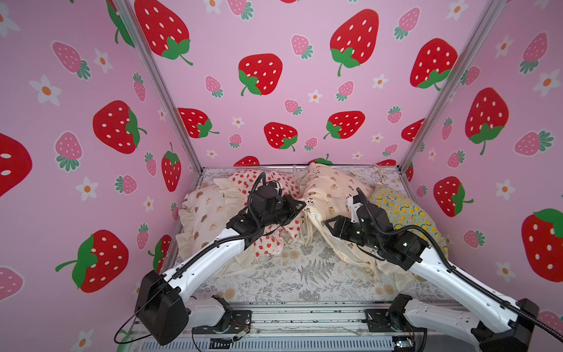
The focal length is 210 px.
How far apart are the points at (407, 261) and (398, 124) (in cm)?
80.5
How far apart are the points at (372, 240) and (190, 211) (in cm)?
83.0
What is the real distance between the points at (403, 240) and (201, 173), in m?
1.106
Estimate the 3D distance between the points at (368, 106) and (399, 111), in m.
0.154
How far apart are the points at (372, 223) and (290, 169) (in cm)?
77.3
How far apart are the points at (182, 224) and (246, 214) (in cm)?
56.8
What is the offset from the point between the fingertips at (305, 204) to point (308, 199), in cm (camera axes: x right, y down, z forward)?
1.6, -1.7, 4.1
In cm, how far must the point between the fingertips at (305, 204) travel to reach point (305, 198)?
5.1
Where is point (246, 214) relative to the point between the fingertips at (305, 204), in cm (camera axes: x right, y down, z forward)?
-17.8, 1.8, -14.5
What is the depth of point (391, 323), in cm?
72.2
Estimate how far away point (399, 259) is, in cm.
49.5
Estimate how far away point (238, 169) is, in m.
1.254
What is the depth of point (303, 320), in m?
0.769
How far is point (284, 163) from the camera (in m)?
1.279
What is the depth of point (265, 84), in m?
0.924
